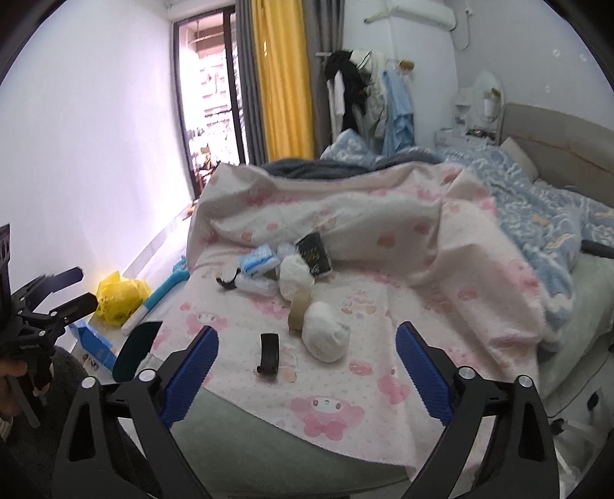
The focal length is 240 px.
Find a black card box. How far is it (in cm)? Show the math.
Pixel: (315, 253)
Edges: (305, 235), (322, 276)
Size in pixels = sqrt((322 - 305)^2 + (276 - 235)^2) = 44 px
Physical size ≈ 7.4 cm
Distance = focal length * physical size / size in pixels = 240 * 7.4 / 44 = 40.4 cm
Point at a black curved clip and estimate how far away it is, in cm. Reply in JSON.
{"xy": [269, 351], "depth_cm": 25.2}
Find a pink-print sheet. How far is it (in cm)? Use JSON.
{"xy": [384, 384], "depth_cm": 21.7}
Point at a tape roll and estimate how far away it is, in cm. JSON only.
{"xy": [299, 307], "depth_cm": 26.9}
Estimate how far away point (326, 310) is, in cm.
24.7
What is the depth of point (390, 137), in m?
1.829
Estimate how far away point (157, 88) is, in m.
1.382
